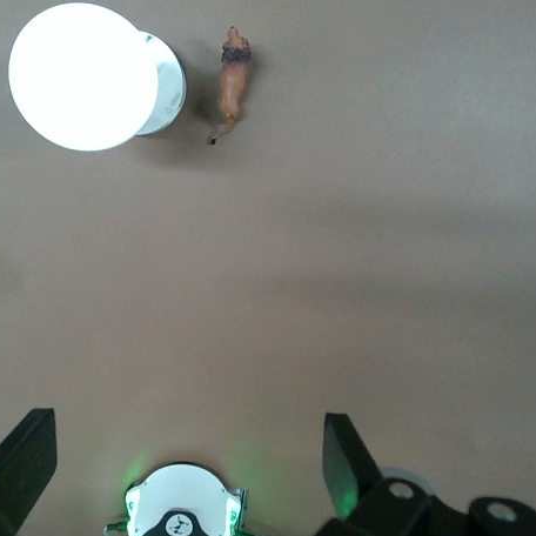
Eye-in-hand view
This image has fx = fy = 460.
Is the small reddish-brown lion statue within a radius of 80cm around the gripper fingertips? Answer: Yes.
